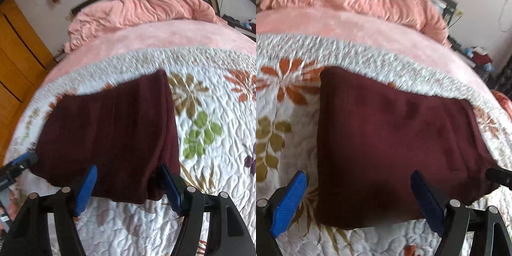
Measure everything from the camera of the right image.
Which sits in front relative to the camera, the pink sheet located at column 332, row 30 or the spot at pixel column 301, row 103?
The spot at pixel column 301, row 103.
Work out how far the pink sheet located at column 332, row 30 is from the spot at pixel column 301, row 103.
Roughly 40.9 cm.
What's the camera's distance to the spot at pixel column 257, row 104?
Roughly 17.1 cm.
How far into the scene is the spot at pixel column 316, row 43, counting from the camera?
Roughly 34.3 cm.
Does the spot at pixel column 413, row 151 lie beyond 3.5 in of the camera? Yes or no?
Yes.
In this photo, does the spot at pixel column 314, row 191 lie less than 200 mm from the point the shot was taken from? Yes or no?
Yes.
